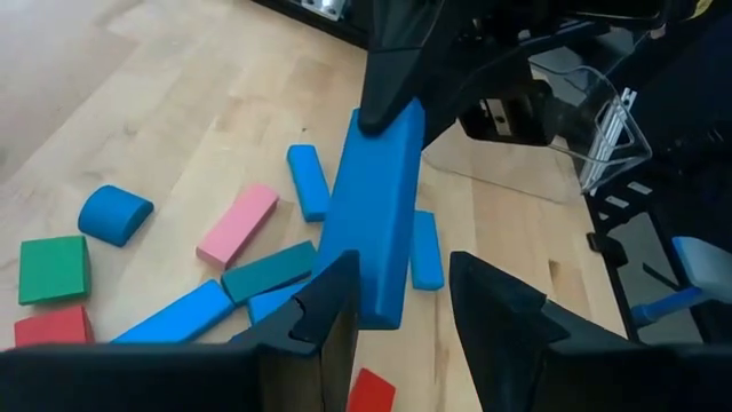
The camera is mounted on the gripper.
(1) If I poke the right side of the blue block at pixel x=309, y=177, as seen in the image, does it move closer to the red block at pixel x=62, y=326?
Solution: yes
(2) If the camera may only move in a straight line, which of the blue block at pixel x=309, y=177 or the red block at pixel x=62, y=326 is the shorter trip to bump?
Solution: the red block
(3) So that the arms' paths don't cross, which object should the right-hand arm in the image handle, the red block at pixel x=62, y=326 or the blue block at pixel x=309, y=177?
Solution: the blue block
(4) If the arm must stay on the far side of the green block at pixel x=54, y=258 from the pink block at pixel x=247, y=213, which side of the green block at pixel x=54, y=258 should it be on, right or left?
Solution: left
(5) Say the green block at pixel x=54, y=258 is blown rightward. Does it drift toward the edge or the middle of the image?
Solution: the middle
